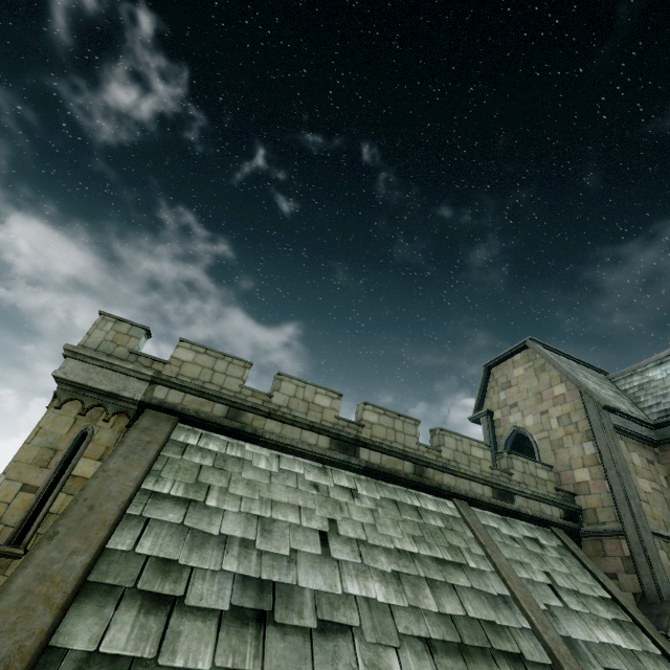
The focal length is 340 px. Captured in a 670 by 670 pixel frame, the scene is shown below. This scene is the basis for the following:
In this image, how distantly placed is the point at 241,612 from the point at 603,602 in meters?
10.0

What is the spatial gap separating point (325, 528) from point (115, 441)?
211 inches

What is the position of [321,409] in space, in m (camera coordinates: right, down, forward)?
(-0.40, 2.31, 10.32)

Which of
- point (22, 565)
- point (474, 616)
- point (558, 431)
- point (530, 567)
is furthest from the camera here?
point (558, 431)

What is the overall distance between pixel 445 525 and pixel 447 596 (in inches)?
95.2

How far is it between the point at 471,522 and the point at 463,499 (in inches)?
41.0

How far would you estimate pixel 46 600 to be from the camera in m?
4.21

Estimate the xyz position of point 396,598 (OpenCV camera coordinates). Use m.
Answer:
(1.19, 5.11, 6.50)

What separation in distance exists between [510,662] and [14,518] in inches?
394

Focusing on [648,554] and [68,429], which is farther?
[648,554]

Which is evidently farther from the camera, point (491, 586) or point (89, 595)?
point (491, 586)

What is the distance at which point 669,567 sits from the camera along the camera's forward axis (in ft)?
33.6

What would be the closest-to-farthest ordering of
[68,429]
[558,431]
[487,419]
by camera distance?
[68,429]
[558,431]
[487,419]

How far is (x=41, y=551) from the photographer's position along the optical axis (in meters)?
4.68

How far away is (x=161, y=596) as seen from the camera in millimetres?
4906

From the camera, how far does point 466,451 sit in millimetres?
11711

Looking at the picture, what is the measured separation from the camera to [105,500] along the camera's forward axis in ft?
18.9

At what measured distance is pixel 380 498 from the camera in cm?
928

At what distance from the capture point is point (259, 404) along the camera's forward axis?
9477mm

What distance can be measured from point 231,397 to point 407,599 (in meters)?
6.14

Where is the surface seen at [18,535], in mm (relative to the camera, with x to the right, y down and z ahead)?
(-6266, 3967, 6629)

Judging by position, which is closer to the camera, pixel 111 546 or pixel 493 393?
pixel 111 546

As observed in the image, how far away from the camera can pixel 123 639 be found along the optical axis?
14.0ft
